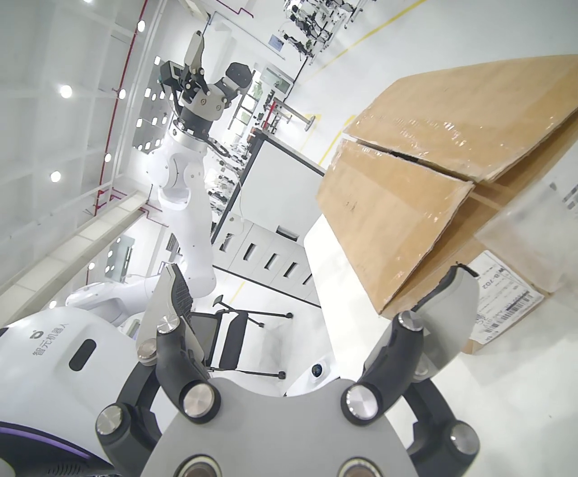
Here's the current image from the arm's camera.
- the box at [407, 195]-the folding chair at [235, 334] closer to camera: box
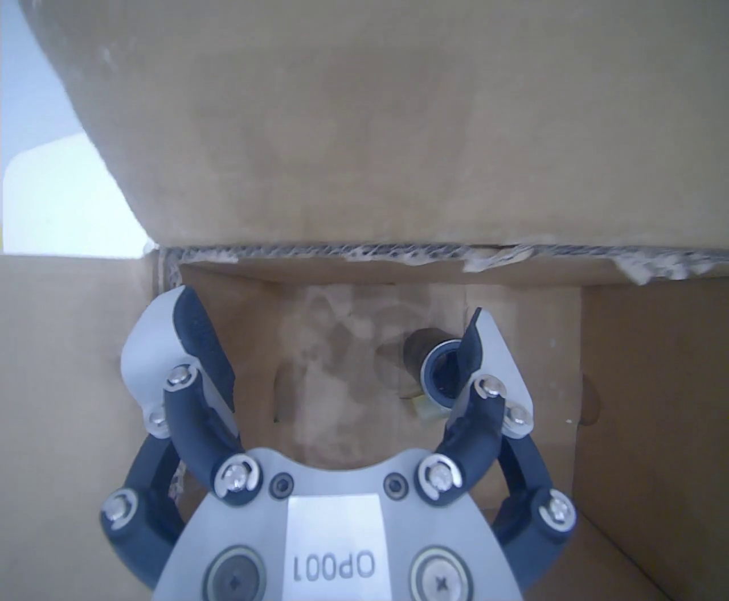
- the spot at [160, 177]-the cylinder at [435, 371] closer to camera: spot at [160, 177]
